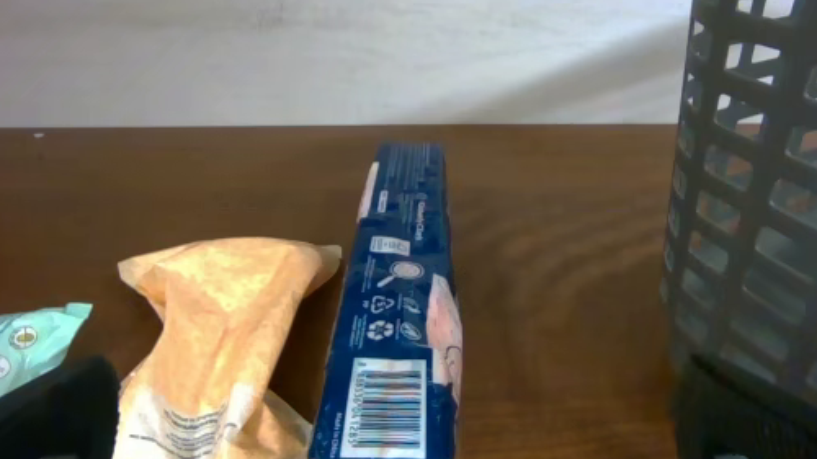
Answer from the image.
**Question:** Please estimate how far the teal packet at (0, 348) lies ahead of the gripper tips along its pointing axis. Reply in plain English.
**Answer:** The gripper's remaining advance to be level with the teal packet at (0, 348) is 0.145 meters.

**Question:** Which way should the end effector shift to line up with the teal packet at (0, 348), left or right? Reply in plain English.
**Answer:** In the photo, the teal packet at (0, 348) is found to the left of the gripper.

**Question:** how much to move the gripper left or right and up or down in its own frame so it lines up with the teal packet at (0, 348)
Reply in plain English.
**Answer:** The alignment correction needed for the teal packet at (0, 348) in the gripper's own frame is 0.222 meters to the left and 0.127 meters down.

